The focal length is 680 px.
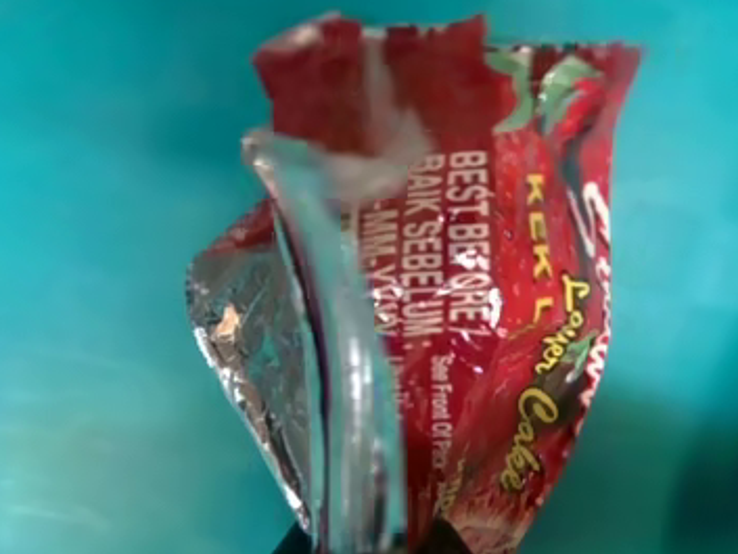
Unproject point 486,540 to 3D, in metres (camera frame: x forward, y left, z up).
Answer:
(0.083, -0.015, -0.033)

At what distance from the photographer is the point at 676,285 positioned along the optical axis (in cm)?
9.5

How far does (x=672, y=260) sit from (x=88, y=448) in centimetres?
8.8

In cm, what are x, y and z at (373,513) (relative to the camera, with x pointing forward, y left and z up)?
(7.1, 0.0, -2.5)

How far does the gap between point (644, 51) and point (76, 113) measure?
0.074m

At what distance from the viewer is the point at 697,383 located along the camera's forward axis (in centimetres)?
9.8

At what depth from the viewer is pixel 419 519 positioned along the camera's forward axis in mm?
74

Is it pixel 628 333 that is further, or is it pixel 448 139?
pixel 628 333

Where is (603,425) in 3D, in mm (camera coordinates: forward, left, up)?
(99, -35, -22)

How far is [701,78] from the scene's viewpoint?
0.296ft

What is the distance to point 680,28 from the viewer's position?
0.089m

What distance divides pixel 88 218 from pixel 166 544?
0.050 m

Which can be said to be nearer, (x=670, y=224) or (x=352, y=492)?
(x=352, y=492)

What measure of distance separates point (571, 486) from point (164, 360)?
0.207 ft

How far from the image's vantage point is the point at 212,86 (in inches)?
3.50

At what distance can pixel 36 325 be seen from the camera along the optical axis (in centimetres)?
9.4

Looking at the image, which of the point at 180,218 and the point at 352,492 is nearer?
the point at 352,492

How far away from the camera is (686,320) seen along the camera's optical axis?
0.096m

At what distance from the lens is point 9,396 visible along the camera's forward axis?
96mm
